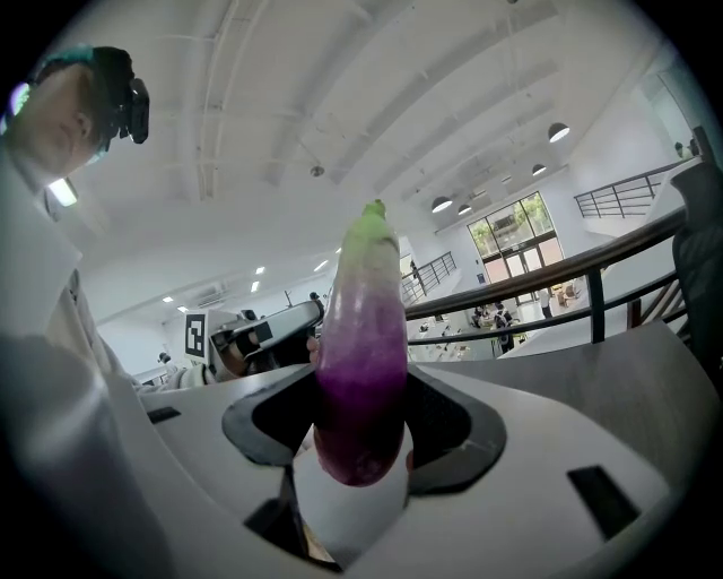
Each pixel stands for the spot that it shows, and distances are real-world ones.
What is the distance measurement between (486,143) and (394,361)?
597.3cm

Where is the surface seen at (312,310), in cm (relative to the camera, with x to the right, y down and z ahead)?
(-5.6, 3.2, 18.3)

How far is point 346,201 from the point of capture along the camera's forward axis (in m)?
3.77

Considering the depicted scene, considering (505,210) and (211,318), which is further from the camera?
(505,210)

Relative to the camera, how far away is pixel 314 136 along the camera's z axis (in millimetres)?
2201

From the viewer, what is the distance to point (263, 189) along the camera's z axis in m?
2.49

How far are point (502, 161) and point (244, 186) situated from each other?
698.1cm

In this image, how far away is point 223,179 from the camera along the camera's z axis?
1890mm

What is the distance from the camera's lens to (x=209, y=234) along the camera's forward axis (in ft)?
6.14

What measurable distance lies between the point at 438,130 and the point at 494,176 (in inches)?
121.41

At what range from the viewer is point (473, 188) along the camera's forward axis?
4943 millimetres

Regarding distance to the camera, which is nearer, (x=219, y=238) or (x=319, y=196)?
(x=219, y=238)

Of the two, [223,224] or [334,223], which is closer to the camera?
[223,224]

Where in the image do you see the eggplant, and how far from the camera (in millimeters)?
[363,339], 81 millimeters

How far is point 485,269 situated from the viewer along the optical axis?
6.11 meters

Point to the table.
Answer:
(599, 374)

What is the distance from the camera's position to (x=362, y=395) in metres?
0.08

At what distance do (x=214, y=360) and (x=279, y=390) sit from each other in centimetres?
17.9

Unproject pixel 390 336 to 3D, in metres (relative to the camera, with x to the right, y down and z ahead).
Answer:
(0.014, 0.029, 0.086)
